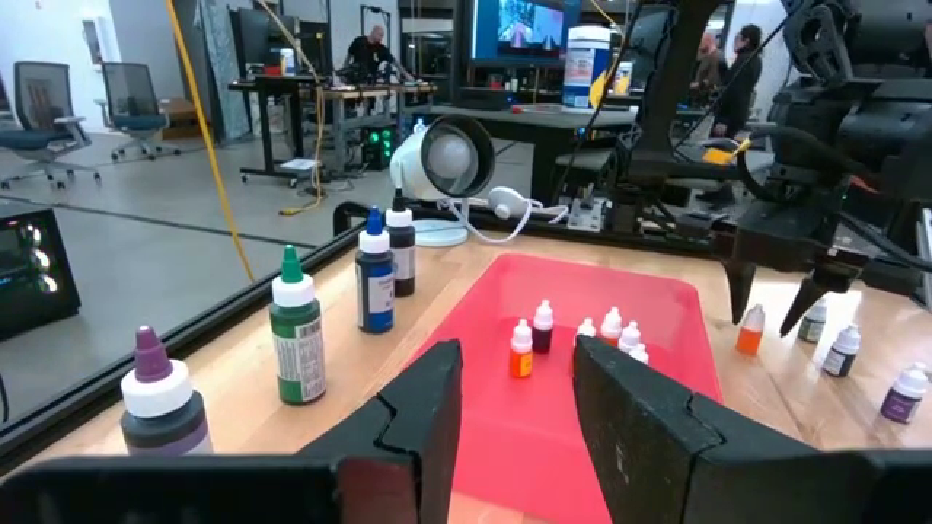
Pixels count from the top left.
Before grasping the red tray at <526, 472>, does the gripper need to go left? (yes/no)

no

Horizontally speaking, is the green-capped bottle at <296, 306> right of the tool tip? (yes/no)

no

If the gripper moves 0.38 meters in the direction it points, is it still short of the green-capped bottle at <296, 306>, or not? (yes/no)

no

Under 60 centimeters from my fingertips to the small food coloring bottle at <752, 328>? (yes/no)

yes

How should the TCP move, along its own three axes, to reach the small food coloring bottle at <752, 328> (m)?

It's 0.257 meters right, 0.150 meters down and 0.303 meters forward in the gripper's frame.

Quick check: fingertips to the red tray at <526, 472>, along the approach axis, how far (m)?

Around 0.112 meters to go.

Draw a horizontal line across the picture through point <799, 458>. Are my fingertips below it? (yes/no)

No.

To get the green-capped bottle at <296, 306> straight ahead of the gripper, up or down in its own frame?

For pointing at the green-capped bottle at <296, 306>, the required vertical shift in gripper coordinates is down.

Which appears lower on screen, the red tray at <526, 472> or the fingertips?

In the picture, the red tray at <526, 472> appears lower than the fingertips.

